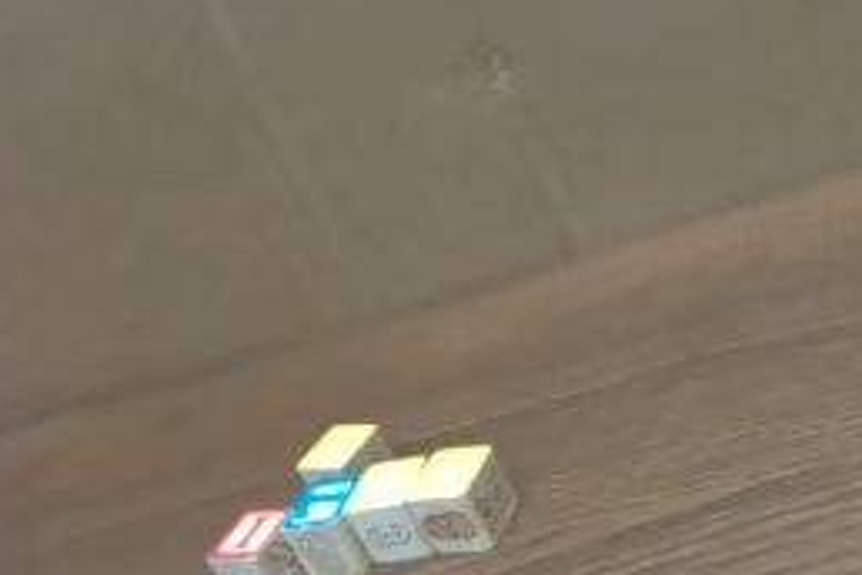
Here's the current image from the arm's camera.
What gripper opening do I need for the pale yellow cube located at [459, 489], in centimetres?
3.7 centimetres
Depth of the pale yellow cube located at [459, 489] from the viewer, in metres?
0.428 metres
